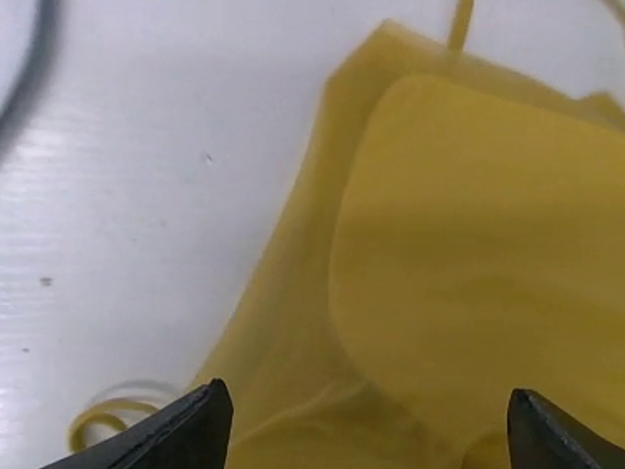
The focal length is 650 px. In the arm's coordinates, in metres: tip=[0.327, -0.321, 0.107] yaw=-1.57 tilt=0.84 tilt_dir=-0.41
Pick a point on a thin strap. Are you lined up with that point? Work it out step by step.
Thin strap: pixel (463, 19)
Spot straight below the gripper: (282, 345)
Offset right in the image: about 0.071 m
Offset up in the image: about 0.117 m
Image right, in the arm's axes = (cos(yaw), sin(yaw)) = (cos(-1.57), sin(-1.57)) = (0.001, -1.000)
Image up, in the arm's axes = (-sin(yaw), cos(yaw)) = (1.000, 0.001)
Move = offset right * image right + offset up * image up = 0.071 * (0.001, -1.000) + 0.117 * (1.000, 0.001) = (0.117, -0.071) m
New position = tip + move = (0.327, -0.321) + (0.117, -0.071) = (0.444, -0.392) m
Distance to move = sqrt(0.117^2 + (-0.071)^2) = 0.137 m
Lined up (within 0.02 m)? 0.137 >= 0.02, so no
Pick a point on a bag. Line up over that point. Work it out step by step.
Bag: pixel (484, 236)
Spot straight below the gripper: (282, 345)
Offset right in the image: about 0.059 m
Offset up in the image: about 0.037 m
Image right, in the arm's axes = (cos(yaw), sin(yaw)) = (cos(-1.57), sin(-1.57)) = (0.001, -1.000)
Image up, in the arm's axes = (-sin(yaw), cos(yaw)) = (1.000, 0.001)
Move = offset right * image right + offset up * image up = 0.059 * (0.001, -1.000) + 0.037 * (1.000, 0.001) = (0.037, -0.059) m
New position = tip + move = (0.327, -0.321) + (0.037, -0.059) = (0.364, -0.380) m
Distance to move = sqrt(0.037^2 + (-0.059)^2) = 0.070 m
Already lined up (within 0.02 m)? 0.070 >= 0.02, so no
